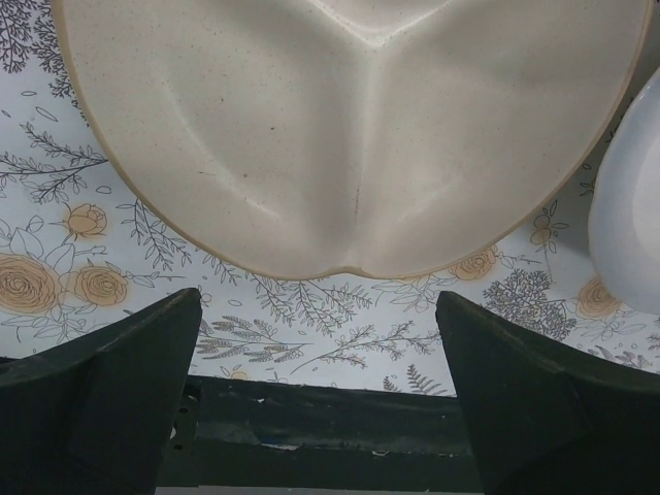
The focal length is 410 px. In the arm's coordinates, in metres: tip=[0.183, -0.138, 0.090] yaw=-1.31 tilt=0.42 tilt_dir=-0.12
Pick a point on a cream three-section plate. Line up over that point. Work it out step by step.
Cream three-section plate: at (374, 138)
Spot straight below the gripper: (304, 247)
Offset right in the picture ≈ 0.030 m
Offset up in the picture ≈ 0.049 m
Picture right, in the arm's axes = (cos(yaw), sin(yaw)) = (cos(-1.31), sin(-1.31)) = (0.258, -0.966)
Picture up, in the arm's axes = (-sin(yaw), cos(yaw)) = (0.966, 0.258)
Move = offset right · picture right + offset up · picture up = 0.030 · (0.258, -0.966) + 0.049 · (0.966, 0.258) = (0.055, -0.016) m
Target = tip + move = (0.183, -0.138) + (0.055, -0.016) = (0.238, -0.154) m
Distance to move = √(0.055² + (-0.016)²) = 0.057 m
Lined up before the move (within 0.02 m)? 0.057 ≥ 0.02, so no
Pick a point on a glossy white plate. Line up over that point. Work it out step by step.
Glossy white plate: at (624, 216)
Spot straight below the gripper: (304, 247)
Offset right in the picture ≈ 0.160 m
Offset up in the picture ≈ 0.008 m
Picture right, in the arm's axes = (cos(yaw), sin(yaw)) = (cos(-1.31), sin(-1.31)) = (0.258, -0.966)
Picture up, in the arm's axes = (-sin(yaw), cos(yaw)) = (0.966, 0.258)
Move = offset right · picture right + offset up · picture up = 0.160 · (0.258, -0.966) + 0.008 · (0.966, 0.258) = (0.049, -0.152) m
Target = tip + move = (0.183, -0.138) + (0.049, -0.152) = (0.232, -0.290) m
Distance to move = √(0.049² + (-0.152)²) = 0.160 m
Lined up before the move (within 0.02 m)? 0.160 ≥ 0.02, so no
